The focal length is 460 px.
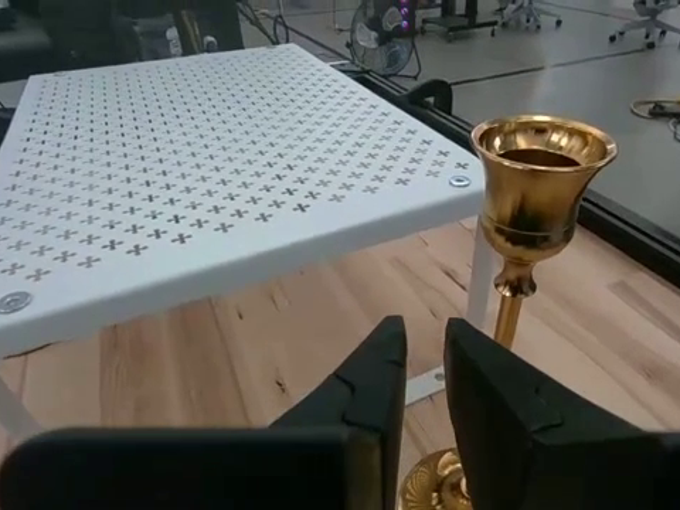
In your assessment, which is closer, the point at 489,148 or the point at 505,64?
the point at 489,148

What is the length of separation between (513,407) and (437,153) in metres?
0.175

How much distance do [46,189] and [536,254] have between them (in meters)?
0.213

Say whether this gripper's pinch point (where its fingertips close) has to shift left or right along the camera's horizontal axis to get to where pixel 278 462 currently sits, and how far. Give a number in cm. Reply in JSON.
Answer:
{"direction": "left", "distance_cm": 2.5}

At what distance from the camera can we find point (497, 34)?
4.571 meters

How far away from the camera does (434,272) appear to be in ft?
1.187

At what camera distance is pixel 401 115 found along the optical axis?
26.3 cm

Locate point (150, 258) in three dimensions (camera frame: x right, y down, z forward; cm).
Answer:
(-6.7, 0.1, 17.0)

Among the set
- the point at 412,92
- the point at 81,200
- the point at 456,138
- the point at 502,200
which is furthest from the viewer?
the point at 412,92

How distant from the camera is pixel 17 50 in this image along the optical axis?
84.2 cm

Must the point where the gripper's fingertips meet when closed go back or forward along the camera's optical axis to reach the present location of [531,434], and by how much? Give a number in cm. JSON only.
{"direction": "back", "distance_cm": 5.3}

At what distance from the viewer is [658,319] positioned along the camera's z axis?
0.301 m

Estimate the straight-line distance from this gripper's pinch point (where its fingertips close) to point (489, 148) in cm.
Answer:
4.8

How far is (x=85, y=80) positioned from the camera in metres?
0.354

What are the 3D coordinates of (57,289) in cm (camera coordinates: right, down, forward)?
(-9.3, 1.2, 15.9)

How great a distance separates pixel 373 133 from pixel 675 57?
4.819 metres

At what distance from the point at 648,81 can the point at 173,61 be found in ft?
13.624

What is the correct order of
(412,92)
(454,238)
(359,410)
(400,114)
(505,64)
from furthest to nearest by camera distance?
1. (505,64)
2. (412,92)
3. (454,238)
4. (400,114)
5. (359,410)

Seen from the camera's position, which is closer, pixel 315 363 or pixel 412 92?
pixel 315 363

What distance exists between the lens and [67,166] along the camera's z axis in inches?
9.28

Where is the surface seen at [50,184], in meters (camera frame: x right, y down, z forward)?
(-0.131, -0.032, 0.220)

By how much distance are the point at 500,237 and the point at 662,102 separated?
3748 mm

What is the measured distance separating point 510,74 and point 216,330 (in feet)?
13.159

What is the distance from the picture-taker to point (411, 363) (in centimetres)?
29.1

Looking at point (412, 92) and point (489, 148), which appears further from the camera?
point (412, 92)

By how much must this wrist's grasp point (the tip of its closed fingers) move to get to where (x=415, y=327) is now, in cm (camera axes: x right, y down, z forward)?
(3.3, 3.2, 20.7)

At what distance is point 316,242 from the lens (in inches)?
6.83
